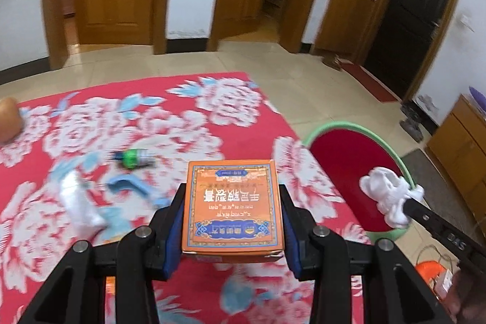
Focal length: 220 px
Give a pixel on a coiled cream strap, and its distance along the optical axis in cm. I'd need a view that shows the coiled cream strap, and this one doesn't.
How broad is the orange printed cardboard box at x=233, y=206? About 4.4 centimetres across.
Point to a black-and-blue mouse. This photo doesn't show any black-and-blue mouse.
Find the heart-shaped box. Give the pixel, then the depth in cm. I can't tell, because I don't see any heart-shaped box.
